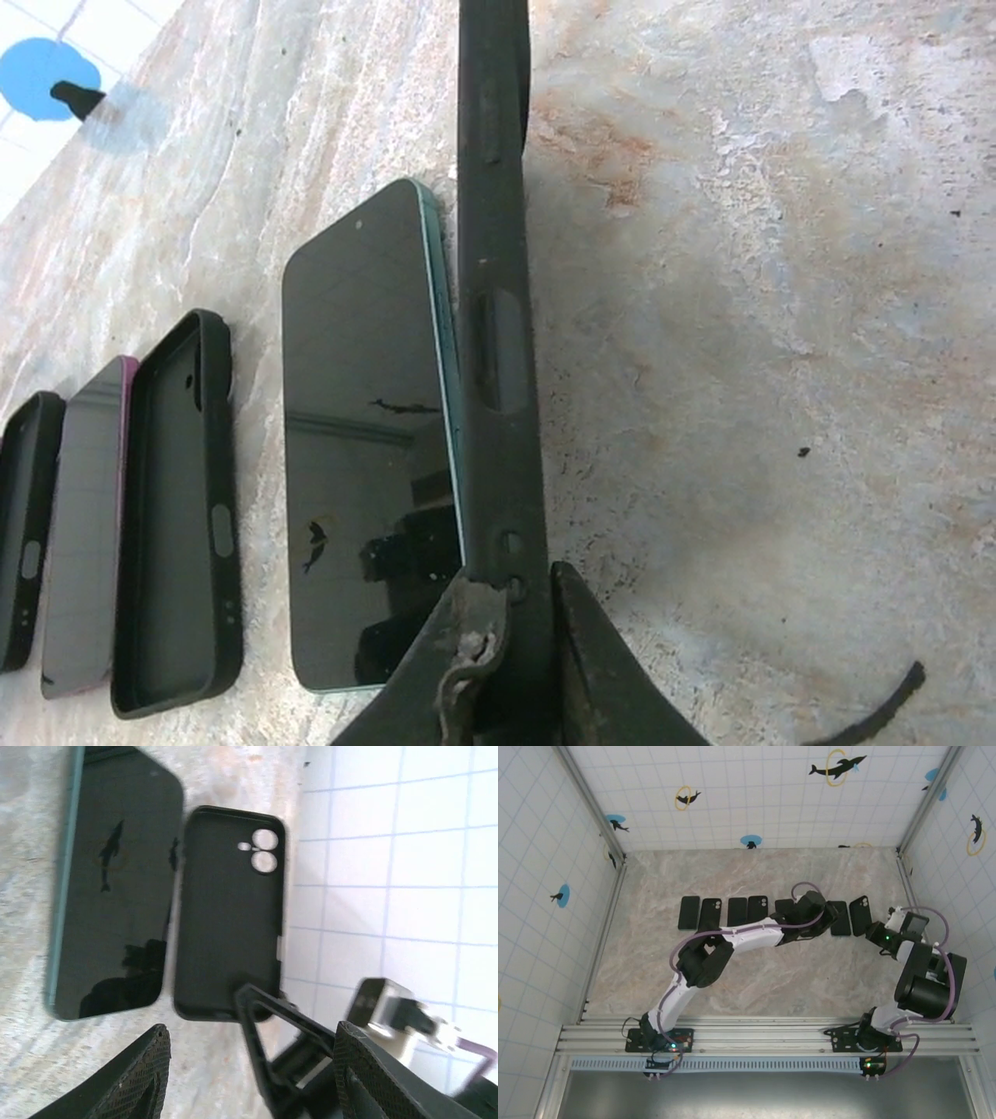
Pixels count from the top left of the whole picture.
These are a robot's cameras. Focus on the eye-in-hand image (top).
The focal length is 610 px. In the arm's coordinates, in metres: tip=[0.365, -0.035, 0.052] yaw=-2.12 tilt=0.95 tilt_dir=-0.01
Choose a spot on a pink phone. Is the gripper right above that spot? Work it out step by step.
Pink phone: at (87, 530)
Going straight down, the gripper lands at: (638, 589)
Offset right in the image ≈ -0.266 m
Offset up in the image ≈ 0.023 m
Image right, in the arm's axes = (cos(yaw), sin(yaw)) = (cos(-2.12), sin(-2.12)) = (-0.522, -0.853)
Image up, in the arm's axes = (-sin(yaw), cos(yaw)) = (0.853, -0.522)
Move = offset right * image right + offset up * image up = -0.266 * (-0.522, -0.853) + 0.023 * (0.853, -0.522) = (0.158, 0.215) m
Target = tip + move = (0.365, -0.035) + (0.158, 0.215) = (0.523, 0.180) m
Length of the move = sqrt(0.158^2 + 0.215^2) = 0.267 m
Lined up (within 0.02 m)? 0.267 >= 0.02, so no
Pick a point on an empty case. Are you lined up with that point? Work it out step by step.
Empty case: at (171, 530)
Going straight down, the gripper lands at: (638, 589)
Offset right in the image ≈ -0.197 m
Offset up in the image ≈ 0.020 m
Image right, in the arm's axes = (cos(yaw), sin(yaw)) = (cos(-2.12), sin(-2.12)) = (-0.522, -0.853)
Image up, in the arm's axes = (-sin(yaw), cos(yaw)) = (0.853, -0.522)
Move = offset right * image right + offset up * image up = -0.197 * (-0.522, -0.853) + 0.020 * (0.853, -0.522) = (0.120, 0.158) m
Target = tip + move = (0.365, -0.035) + (0.120, 0.158) = (0.485, 0.123) m
Length of the move = sqrt(0.120^2 + 0.158^2) = 0.198 m
Lined up (within 0.02 m)? 0.198 >= 0.02, so no
